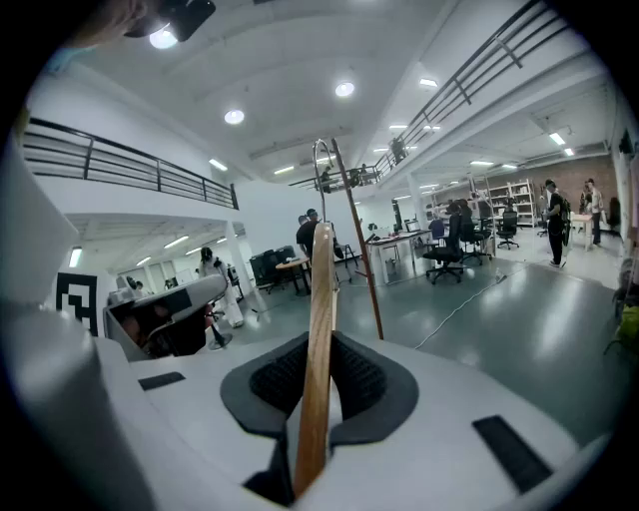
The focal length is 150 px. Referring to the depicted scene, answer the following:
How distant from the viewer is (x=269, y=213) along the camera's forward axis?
514.3 cm

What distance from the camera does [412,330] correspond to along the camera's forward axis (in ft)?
4.762

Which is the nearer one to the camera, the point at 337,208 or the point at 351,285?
the point at 351,285

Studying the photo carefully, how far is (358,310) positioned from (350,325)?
0.375 metres

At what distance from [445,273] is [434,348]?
1.910m

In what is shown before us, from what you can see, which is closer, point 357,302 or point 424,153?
point 357,302

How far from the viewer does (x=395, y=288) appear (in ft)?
8.453

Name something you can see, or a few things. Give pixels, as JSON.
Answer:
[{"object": "metal hook", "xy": [318, 161]}]

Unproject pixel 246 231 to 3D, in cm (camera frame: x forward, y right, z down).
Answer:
(510.1, -281.8, -92.5)

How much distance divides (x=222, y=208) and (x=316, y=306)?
5503 mm

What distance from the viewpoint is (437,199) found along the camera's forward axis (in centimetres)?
407.0

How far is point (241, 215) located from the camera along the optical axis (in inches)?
200.58

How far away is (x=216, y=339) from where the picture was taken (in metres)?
2.067

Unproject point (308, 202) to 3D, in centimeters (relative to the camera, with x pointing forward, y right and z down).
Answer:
(526.7, -56.2, -197.0)

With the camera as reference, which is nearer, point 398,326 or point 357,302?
point 398,326

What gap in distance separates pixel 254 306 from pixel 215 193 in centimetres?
364.8

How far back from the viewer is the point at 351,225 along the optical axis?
212.20 inches

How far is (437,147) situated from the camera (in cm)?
272.0
